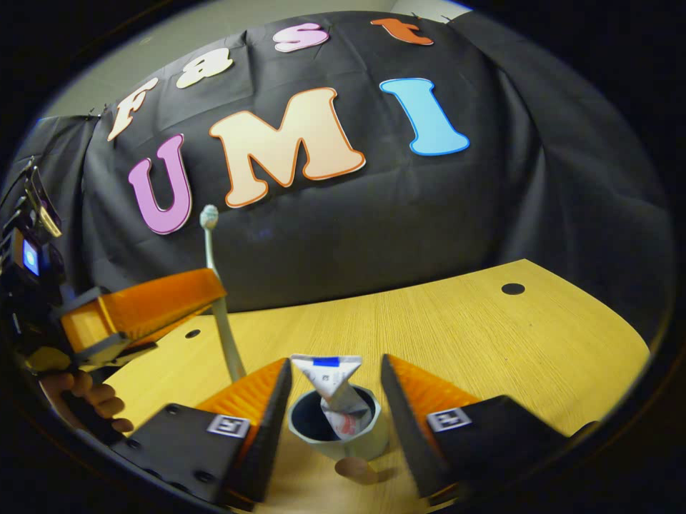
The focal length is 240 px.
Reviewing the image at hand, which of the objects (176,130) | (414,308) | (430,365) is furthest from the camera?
(176,130)

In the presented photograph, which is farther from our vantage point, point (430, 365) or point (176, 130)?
point (176, 130)

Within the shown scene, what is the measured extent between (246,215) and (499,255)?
70.7cm

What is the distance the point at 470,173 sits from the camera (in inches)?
19.45

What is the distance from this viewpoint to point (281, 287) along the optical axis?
59.6cm

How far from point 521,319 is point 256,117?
0.800 m

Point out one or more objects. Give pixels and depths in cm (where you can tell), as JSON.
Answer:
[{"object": "toothbrush", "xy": [209, 246]}, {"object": "wooden desktop", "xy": [504, 357], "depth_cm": 21.1}, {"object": "grey-green cup", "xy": [353, 444]}, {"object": "white toothpaste tube", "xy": [333, 385], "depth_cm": 11.4}]

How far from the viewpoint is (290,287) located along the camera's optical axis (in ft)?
1.947

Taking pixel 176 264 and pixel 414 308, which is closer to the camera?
pixel 414 308

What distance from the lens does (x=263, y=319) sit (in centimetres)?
53.9

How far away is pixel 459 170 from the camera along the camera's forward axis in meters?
0.497

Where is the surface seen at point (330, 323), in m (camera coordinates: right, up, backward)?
(-0.025, -0.154, -0.445)

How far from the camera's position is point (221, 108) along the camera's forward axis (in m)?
0.487

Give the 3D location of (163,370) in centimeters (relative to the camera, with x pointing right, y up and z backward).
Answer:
(-41.6, -29.9, -34.0)

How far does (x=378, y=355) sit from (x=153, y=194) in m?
0.796

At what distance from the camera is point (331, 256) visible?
56.7 centimetres

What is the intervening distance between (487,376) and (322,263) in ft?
1.513

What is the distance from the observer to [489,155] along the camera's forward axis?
1.560 feet
